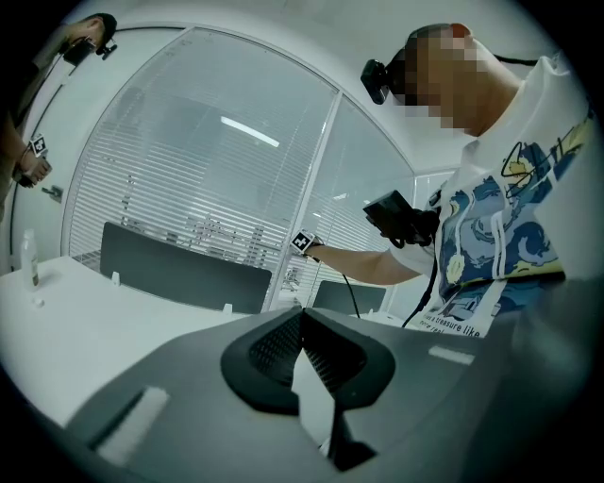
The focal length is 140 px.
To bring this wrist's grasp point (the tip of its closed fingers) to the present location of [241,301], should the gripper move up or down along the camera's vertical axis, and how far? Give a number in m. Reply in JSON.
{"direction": "down", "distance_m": 0.237}

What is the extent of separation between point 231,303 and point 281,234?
0.40 metres

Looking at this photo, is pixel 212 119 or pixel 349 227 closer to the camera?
pixel 212 119

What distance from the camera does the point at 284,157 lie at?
668 mm

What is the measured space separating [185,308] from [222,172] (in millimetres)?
601

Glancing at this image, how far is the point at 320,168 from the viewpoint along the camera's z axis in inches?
30.39

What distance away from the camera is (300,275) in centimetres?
75.8

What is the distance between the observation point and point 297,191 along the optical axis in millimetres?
719

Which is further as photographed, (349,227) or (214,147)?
(349,227)

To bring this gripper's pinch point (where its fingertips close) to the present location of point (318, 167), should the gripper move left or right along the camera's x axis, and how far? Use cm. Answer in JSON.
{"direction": "right", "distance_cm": 8.5}

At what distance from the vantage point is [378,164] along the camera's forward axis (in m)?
1.01

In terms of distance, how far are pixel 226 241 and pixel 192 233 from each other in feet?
0.49

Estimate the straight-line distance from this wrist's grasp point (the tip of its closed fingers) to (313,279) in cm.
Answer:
71.3

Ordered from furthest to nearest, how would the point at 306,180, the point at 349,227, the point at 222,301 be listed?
the point at 349,227 → the point at 306,180 → the point at 222,301

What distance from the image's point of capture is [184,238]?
489mm

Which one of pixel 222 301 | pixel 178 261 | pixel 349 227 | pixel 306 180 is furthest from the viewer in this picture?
pixel 349 227

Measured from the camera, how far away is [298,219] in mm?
710

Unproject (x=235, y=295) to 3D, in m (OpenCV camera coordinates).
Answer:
(-0.298, 0.259, 0.581)

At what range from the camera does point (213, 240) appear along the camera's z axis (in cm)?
55.0

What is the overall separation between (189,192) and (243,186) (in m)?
0.24

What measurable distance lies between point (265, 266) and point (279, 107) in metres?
0.87

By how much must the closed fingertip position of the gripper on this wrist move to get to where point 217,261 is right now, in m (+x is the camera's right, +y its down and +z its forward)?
(-0.359, 0.045, 0.429)

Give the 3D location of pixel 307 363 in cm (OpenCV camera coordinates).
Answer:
(1.9, 46.3, 42.5)

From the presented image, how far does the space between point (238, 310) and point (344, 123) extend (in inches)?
52.37

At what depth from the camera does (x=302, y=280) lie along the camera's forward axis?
765mm

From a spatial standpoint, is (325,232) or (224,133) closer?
(224,133)

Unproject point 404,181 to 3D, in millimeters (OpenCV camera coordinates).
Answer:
(1050, -583, 1222)
